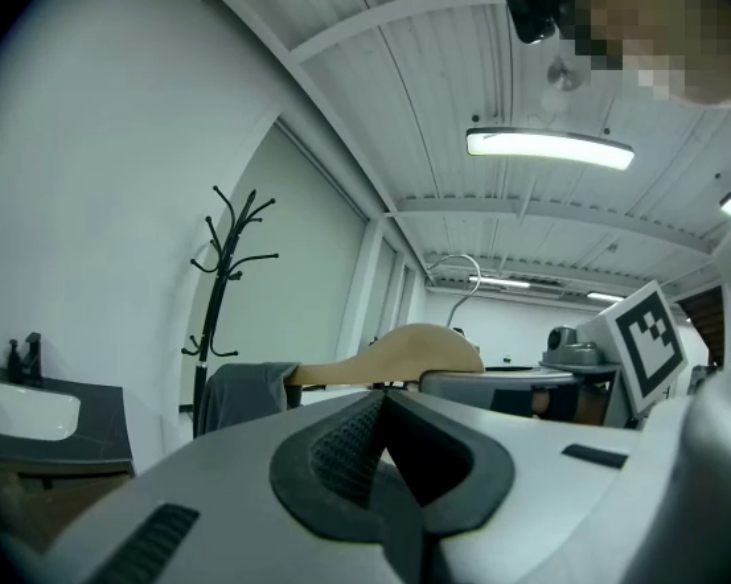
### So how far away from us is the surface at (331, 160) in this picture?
Around 154.4 cm

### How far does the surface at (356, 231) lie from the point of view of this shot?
Around 228.9 cm

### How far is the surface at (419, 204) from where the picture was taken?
Around 223.7 cm

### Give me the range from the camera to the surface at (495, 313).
Around 368.1 cm

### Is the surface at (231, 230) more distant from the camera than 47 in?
Nope

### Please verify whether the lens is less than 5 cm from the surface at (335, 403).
Nope

